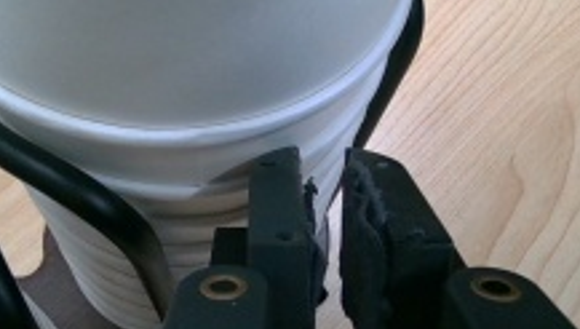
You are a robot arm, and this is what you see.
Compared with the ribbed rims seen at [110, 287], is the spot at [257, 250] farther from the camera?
no

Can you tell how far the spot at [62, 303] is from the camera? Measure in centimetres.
The spot at [62, 303] sits about 20.7 centimetres away.

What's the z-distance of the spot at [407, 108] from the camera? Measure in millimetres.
Approximately 277 millimetres.

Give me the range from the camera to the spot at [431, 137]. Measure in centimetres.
Around 27.0 centimetres.

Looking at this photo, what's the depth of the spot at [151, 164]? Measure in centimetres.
It's about 9.6 centimetres away.

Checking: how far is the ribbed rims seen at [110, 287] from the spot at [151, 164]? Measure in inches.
They're about 3.0 inches apart.

